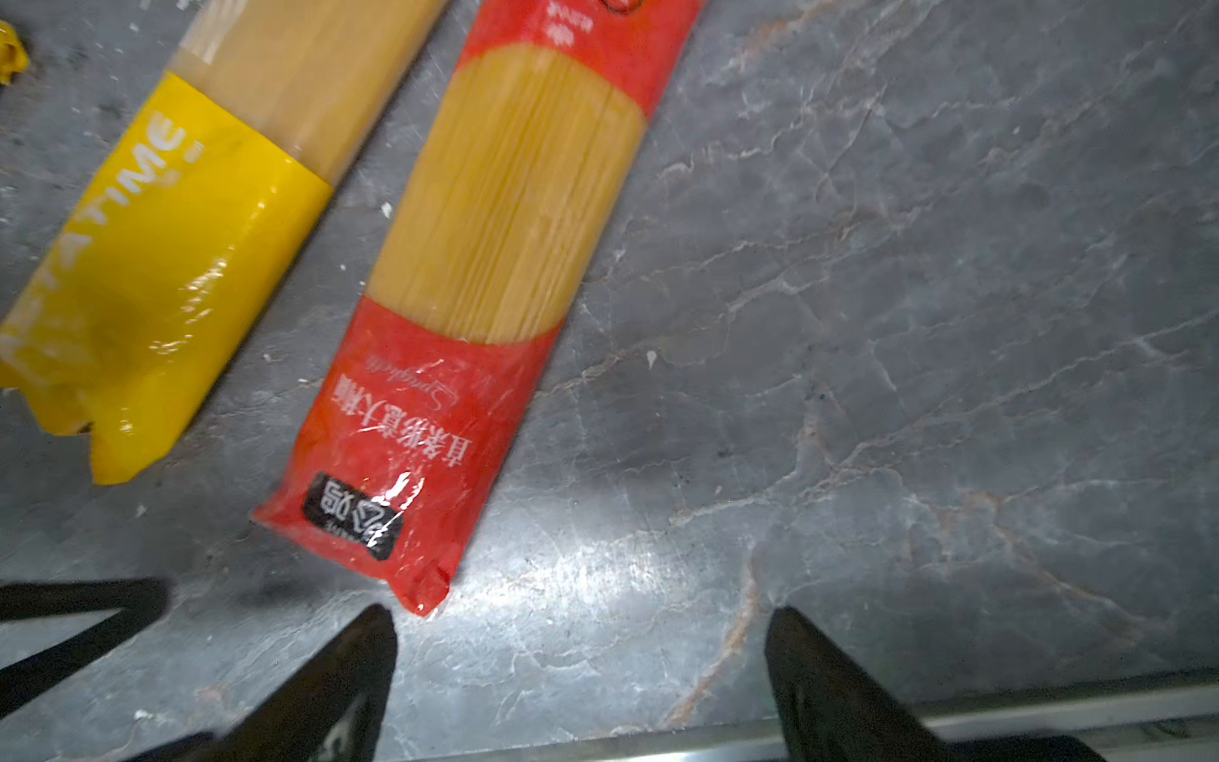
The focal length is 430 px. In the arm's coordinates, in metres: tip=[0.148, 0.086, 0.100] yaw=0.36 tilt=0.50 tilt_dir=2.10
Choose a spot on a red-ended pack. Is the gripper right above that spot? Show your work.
Red-ended pack: pixel (500, 263)
Going straight down, the gripper lands at: (599, 507)
Offset right in the picture ≈ -0.037 m
Offset up in the picture ≈ 0.096 m
Picture right, in the arm's axes = (cos(yaw), sin(yaw)) = (cos(0.36), sin(0.36)) = (0.936, 0.352)
Picture up, in the arm's axes = (-sin(yaw), cos(yaw)) = (-0.352, 0.936)
Move = offset right * picture right + offset up * picture up = -0.037 * (0.936, 0.352) + 0.096 * (-0.352, 0.936) = (-0.068, 0.077) m
Target = tip + move = (0.148, 0.086) + (-0.068, 0.077) = (0.080, 0.163) m
Distance to move = sqrt((-0.068)^2 + 0.077^2) = 0.103 m
Lined up (within 0.02 m)? 0.103 >= 0.02, so no
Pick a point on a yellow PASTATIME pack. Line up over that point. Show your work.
Yellow PASTATIME pack: pixel (197, 231)
Going straight down, the gripper lands at: (599, 507)
Offset right in the picture ≈ -0.164 m
Offset up in the picture ≈ 0.111 m
Picture right, in the arm's axes = (cos(yaw), sin(yaw)) = (cos(0.36), sin(0.36)) = (0.936, 0.352)
Picture up, in the arm's axes = (-sin(yaw), cos(yaw)) = (-0.352, 0.936)
Move = offset right * picture right + offset up * picture up = -0.164 * (0.936, 0.352) + 0.111 * (-0.352, 0.936) = (-0.193, 0.046) m
Target = tip + move = (0.148, 0.086) + (-0.193, 0.046) = (-0.045, 0.132) m
Distance to move = sqrt((-0.193)^2 + 0.046^2) = 0.198 m
Already lined up (within 0.02 m)? 0.198 >= 0.02, so no
